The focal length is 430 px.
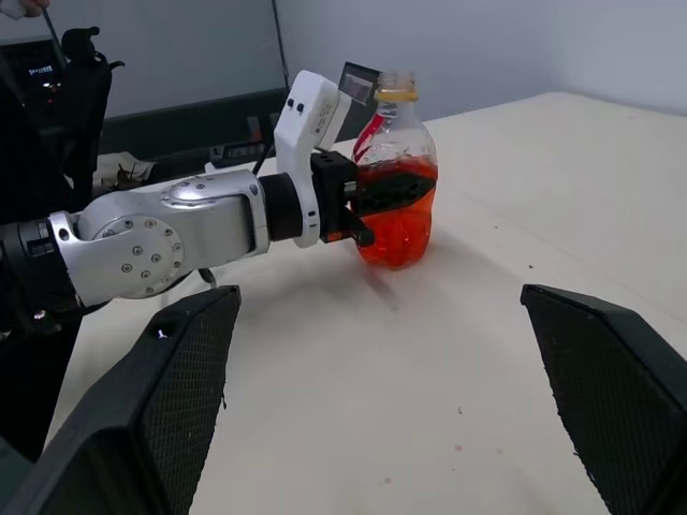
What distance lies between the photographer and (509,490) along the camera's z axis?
7.84 inches

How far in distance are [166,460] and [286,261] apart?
0.334m

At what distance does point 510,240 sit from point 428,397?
194mm

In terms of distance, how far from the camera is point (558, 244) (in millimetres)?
368

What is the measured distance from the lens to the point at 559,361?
0.289 ft

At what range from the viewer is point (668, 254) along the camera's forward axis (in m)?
0.336

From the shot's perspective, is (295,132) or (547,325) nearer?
(547,325)

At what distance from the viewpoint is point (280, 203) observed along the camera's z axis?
283 millimetres

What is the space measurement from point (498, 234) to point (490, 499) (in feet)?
0.825

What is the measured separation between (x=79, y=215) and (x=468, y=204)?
35.9 cm

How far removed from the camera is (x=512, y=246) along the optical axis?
375 millimetres

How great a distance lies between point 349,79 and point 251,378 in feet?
2.824

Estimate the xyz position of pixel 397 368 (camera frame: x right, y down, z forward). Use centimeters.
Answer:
(3.8, 7.1, 27.1)

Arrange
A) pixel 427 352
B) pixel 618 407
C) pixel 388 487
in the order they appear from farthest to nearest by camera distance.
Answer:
pixel 427 352 > pixel 388 487 > pixel 618 407

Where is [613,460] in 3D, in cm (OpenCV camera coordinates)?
(4.7, 3.5, 7.1)

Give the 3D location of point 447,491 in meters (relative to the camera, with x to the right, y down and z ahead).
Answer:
(0.053, 0.113, 0.203)

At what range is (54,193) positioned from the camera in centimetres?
71.3

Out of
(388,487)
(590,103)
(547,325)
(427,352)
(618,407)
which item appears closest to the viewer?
(618,407)

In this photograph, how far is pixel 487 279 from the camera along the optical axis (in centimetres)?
33.8

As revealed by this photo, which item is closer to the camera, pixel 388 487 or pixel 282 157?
pixel 388 487

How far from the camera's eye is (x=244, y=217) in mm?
275

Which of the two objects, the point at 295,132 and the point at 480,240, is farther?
the point at 480,240

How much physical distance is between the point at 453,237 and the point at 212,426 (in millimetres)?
345
